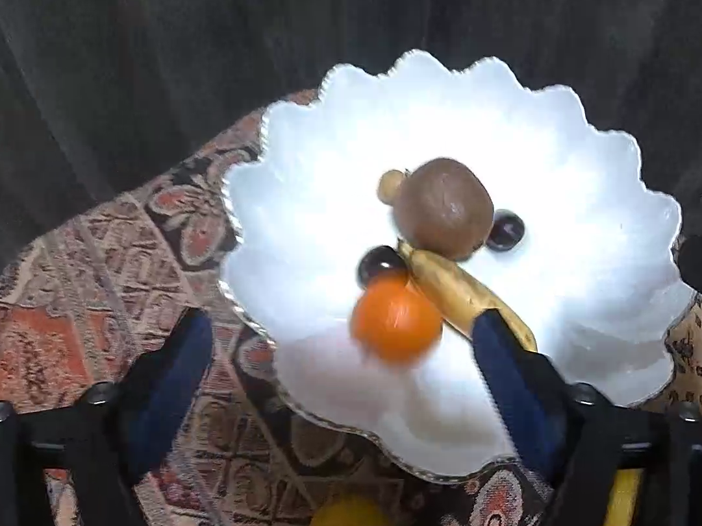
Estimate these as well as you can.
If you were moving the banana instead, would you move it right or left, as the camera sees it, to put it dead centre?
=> left
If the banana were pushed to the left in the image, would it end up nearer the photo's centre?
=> yes
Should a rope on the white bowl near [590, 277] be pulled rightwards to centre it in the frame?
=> no
